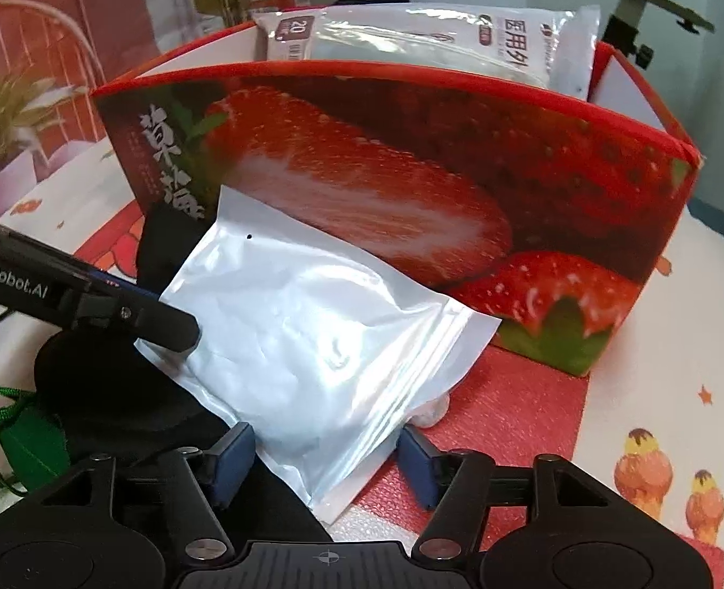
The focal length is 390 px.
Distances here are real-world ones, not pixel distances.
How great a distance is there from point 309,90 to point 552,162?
0.092m

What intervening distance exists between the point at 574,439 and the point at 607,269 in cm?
8.0

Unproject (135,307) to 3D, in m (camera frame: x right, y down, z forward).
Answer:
(-0.095, 0.003, 0.150)

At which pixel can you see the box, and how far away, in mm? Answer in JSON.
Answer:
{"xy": [450, 179], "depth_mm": 143}

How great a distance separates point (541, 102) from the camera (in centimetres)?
10.6

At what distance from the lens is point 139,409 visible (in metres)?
0.161

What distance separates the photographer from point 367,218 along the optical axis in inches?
6.91

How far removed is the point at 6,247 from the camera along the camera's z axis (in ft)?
0.293

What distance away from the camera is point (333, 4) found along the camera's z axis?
2.611ft

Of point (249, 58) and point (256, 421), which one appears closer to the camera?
point (256, 421)

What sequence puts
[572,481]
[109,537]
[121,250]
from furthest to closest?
[121,250], [572,481], [109,537]

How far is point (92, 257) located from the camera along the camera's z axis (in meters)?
0.276

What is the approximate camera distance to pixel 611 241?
126 millimetres

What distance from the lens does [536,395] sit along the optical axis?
17.7cm

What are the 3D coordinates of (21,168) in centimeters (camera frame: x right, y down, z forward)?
(-45.2, -19.2, 37.7)

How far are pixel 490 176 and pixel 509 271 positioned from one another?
0.144ft

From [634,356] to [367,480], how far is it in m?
0.165

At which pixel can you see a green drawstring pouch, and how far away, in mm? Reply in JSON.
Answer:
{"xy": [31, 441], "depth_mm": 116}

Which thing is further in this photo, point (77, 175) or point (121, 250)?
point (77, 175)
